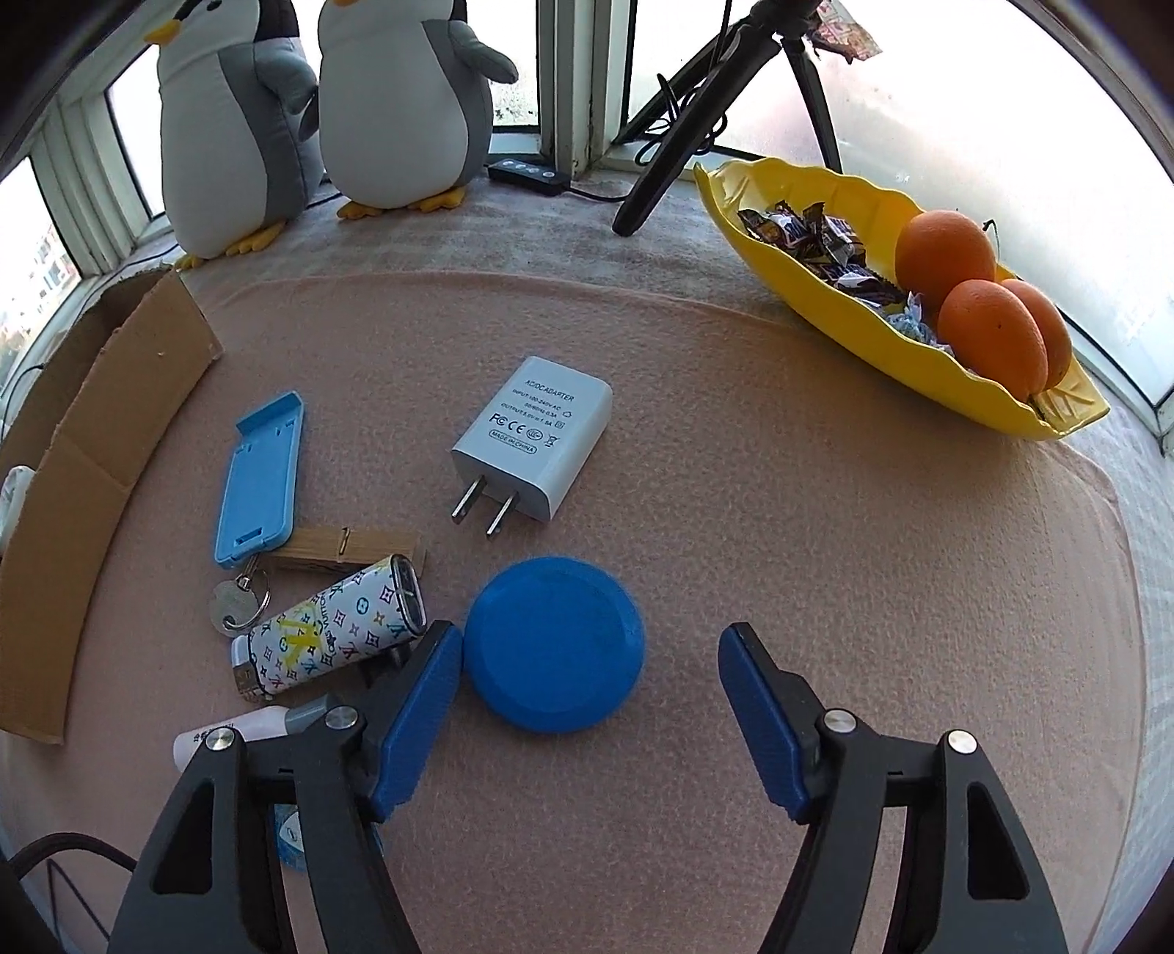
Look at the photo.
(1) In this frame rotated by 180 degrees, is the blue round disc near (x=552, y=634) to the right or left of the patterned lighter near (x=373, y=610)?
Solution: Left.
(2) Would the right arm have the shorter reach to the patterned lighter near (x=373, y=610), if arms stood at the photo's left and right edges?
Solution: No.
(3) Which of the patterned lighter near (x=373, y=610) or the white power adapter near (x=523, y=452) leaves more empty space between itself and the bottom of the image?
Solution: The white power adapter.
